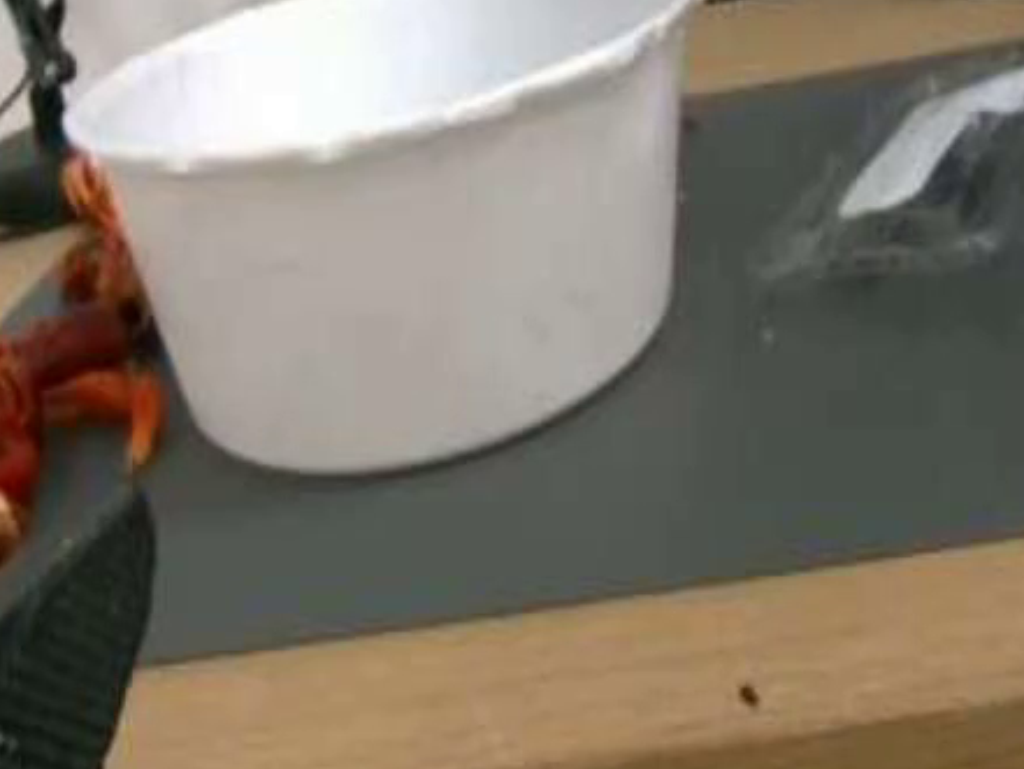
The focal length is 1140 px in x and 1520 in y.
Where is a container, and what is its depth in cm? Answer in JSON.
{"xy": [395, 189], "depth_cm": 31.4}
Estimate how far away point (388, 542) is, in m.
0.331
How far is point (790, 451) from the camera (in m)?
0.334
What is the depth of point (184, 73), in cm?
45.8
